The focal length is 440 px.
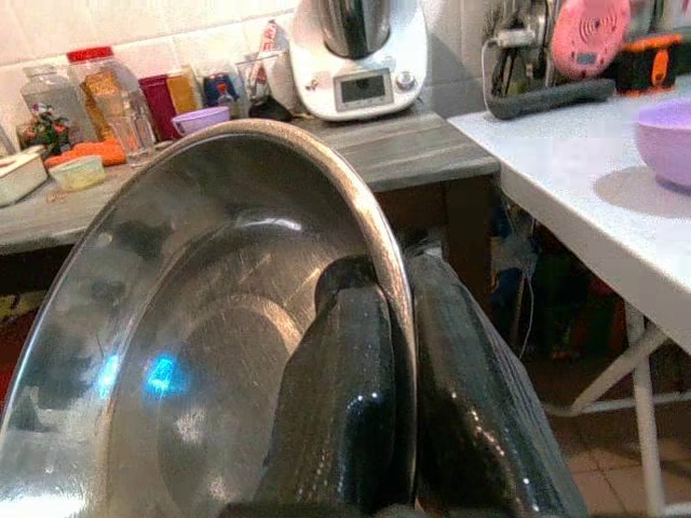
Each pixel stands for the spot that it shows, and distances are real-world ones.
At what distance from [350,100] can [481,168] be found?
413 millimetres

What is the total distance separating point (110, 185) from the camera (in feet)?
2.608

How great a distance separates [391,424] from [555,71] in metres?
0.920

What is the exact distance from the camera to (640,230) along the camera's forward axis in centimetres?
35.3

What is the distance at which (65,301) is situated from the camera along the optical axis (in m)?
0.170

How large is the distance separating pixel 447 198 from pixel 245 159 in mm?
486

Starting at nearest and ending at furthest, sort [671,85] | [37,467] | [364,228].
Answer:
[364,228] < [37,467] < [671,85]

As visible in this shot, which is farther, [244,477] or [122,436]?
[122,436]

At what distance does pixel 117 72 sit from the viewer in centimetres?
110.0

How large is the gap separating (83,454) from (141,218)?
92 millimetres

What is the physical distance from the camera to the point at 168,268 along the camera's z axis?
0.176m

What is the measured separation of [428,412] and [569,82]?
915 millimetres

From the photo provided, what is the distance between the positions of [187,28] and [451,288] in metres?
1.230

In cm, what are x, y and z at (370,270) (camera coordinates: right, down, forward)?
(0.5, 0.3, 8.7)

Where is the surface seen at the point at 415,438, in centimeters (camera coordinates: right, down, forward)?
(1.1, 2.9, 6.8)

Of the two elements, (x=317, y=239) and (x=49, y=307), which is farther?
(x=49, y=307)

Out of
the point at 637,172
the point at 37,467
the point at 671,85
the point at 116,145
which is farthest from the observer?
the point at 116,145

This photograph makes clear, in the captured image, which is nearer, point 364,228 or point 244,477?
point 364,228

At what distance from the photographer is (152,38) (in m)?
1.097

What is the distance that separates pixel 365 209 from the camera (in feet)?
0.291

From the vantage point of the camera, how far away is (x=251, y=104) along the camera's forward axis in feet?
3.590

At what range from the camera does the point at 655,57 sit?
731mm

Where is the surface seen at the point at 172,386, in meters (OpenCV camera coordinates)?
(-0.066, 0.051, 0.168)
